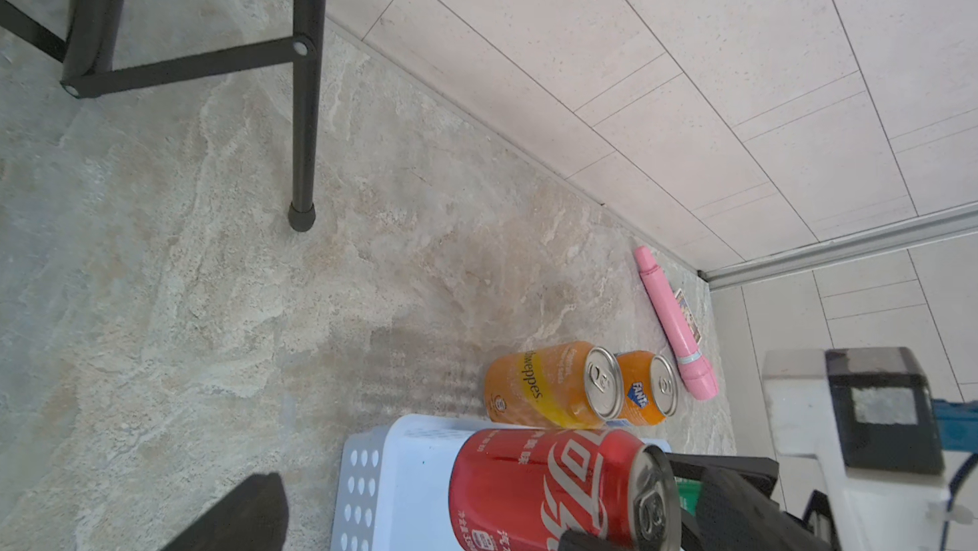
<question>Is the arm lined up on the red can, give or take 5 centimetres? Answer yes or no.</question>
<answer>No</answer>
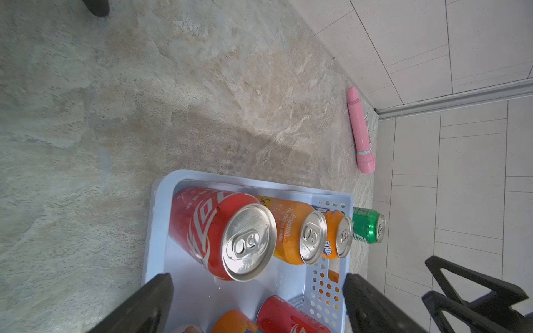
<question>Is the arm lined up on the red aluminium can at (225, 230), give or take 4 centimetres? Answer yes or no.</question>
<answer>Yes</answer>
